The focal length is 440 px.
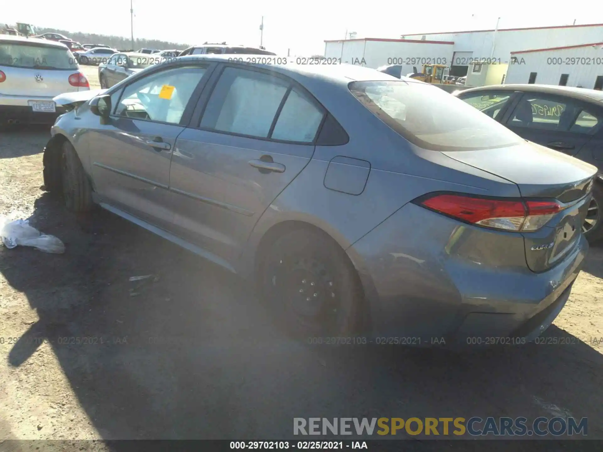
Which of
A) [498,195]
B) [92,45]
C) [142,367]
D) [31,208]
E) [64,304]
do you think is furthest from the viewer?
[92,45]

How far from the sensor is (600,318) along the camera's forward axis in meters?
3.25

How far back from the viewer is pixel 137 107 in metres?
3.61

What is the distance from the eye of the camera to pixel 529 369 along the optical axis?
8.72 ft

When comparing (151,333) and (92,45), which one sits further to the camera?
(92,45)

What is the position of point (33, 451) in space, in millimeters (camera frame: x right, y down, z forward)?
(-1174, 987, 1914)

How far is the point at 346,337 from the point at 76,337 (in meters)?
1.62

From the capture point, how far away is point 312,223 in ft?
7.82

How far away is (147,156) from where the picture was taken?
3.34 meters

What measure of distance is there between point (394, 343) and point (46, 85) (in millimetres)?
7636

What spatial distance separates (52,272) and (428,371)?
9.19 ft

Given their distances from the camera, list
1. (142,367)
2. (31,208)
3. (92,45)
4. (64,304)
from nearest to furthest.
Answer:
(142,367) < (64,304) < (31,208) < (92,45)

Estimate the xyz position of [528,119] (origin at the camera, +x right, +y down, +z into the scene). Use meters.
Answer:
(2.56, -1.20, 4.93)

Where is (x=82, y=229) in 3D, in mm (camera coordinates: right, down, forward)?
(-2060, 34, 4109)

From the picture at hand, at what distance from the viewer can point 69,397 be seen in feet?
7.22

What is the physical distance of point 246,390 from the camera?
2.33m

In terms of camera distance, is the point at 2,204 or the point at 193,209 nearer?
the point at 193,209

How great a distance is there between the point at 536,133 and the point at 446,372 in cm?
339

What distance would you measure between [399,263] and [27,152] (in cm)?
664

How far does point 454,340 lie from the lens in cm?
216

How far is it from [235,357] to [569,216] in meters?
1.97

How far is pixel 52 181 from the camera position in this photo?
4.64 m

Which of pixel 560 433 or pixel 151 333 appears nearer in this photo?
pixel 560 433
